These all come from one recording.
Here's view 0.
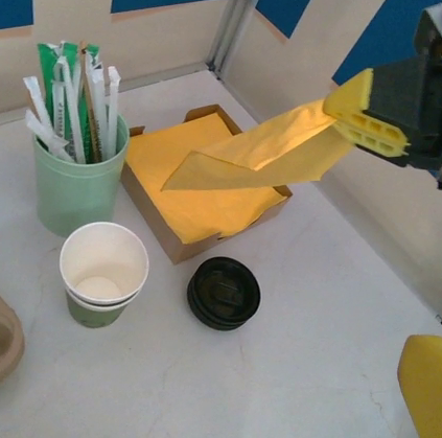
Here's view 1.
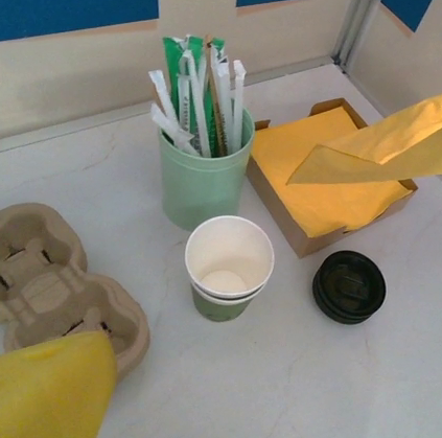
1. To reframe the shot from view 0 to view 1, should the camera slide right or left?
left
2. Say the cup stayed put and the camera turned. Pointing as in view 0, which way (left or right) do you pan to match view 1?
left
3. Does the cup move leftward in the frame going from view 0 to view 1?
no
